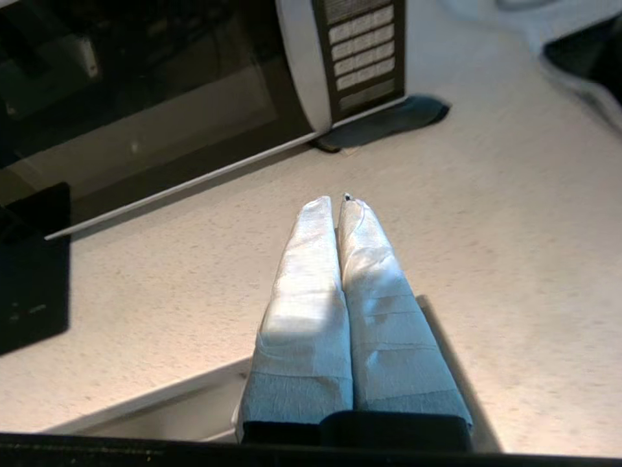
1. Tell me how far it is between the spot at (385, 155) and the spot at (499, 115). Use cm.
14.4 cm or so.
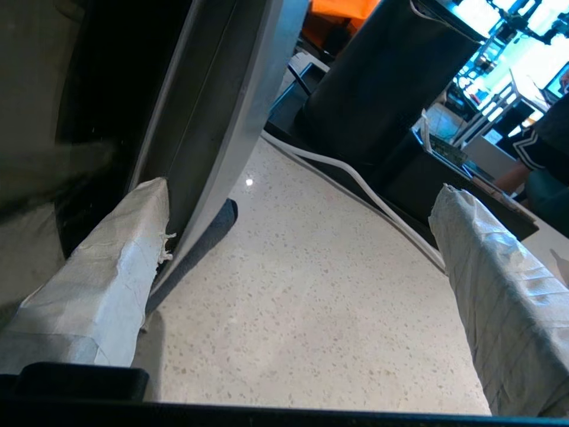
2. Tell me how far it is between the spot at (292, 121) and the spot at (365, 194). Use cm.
13.7 cm or so.
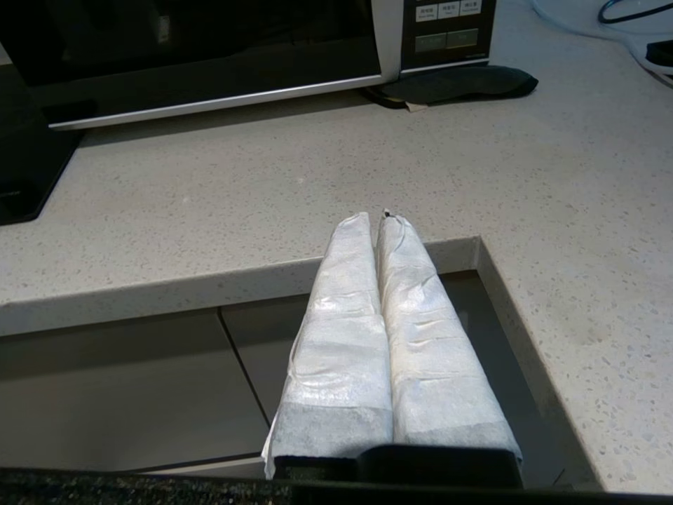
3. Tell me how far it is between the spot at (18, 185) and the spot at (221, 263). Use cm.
26.8 cm or so.
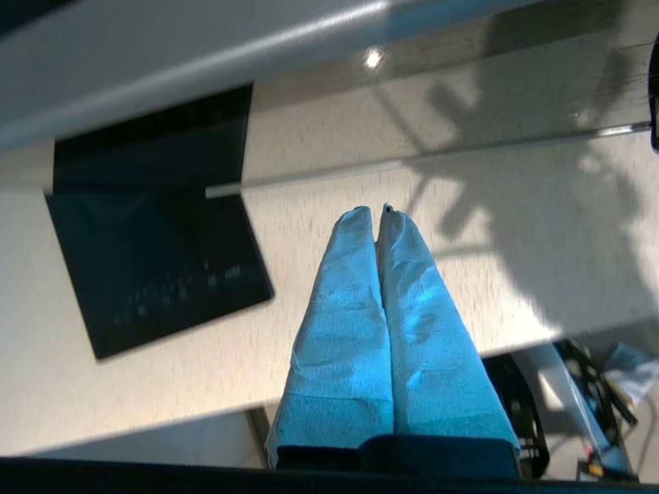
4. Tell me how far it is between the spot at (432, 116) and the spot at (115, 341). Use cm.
46.7 cm or so.
